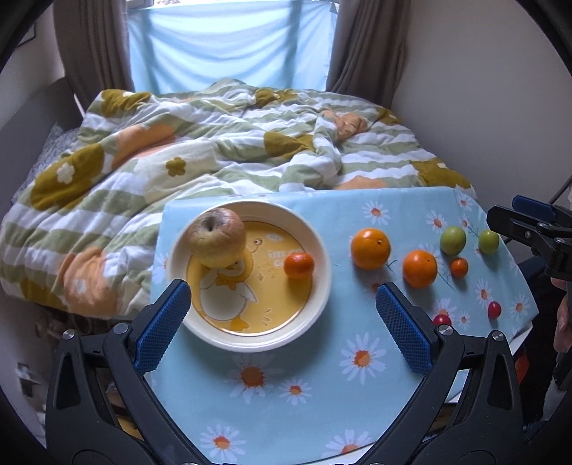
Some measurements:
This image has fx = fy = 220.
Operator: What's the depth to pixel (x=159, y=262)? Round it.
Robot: It's about 27 centimeters away.
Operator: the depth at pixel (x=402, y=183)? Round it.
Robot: Around 63 centimeters.
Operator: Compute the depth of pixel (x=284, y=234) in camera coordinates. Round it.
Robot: It's 31 centimeters away.
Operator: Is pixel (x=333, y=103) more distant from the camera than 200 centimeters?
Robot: No
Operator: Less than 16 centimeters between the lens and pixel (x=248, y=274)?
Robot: No
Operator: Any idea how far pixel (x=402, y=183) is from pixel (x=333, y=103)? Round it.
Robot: I get 67 centimeters.
